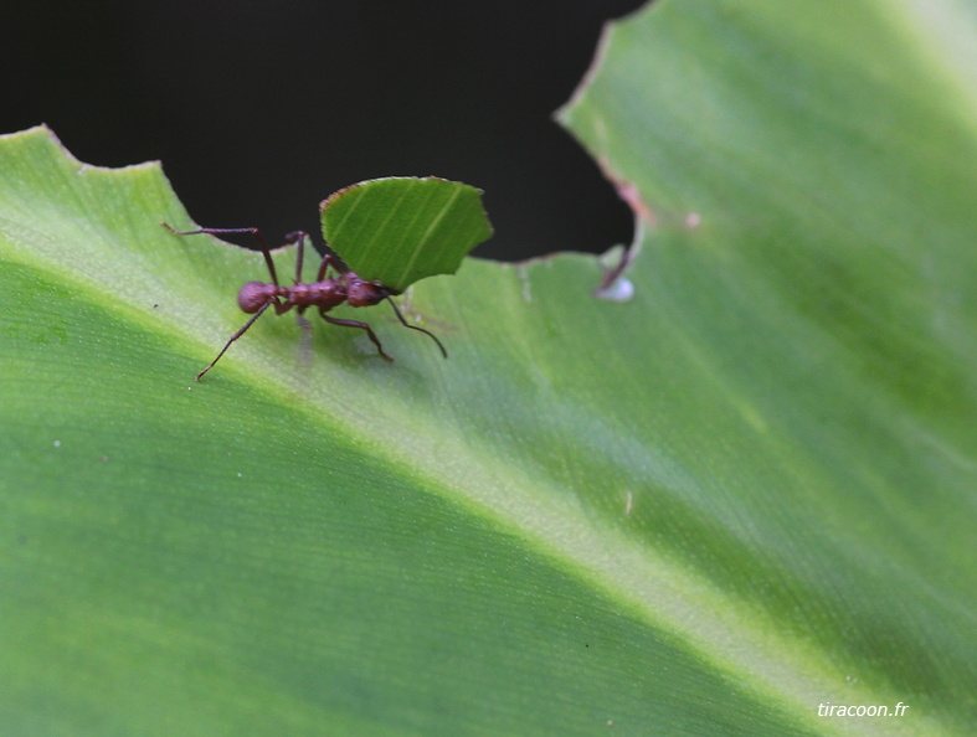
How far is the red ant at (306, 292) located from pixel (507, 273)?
1.2 cm
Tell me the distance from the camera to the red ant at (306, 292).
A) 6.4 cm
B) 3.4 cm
A) 6.4 cm
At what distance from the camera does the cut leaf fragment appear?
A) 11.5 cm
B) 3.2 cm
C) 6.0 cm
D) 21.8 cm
C) 6.0 cm
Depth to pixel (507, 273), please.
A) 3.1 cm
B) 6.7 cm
B) 6.7 cm
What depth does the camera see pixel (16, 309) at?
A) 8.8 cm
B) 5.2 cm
B) 5.2 cm
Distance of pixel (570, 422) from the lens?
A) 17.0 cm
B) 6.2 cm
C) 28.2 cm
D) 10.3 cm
B) 6.2 cm
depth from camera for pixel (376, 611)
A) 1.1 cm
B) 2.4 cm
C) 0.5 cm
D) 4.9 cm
D) 4.9 cm
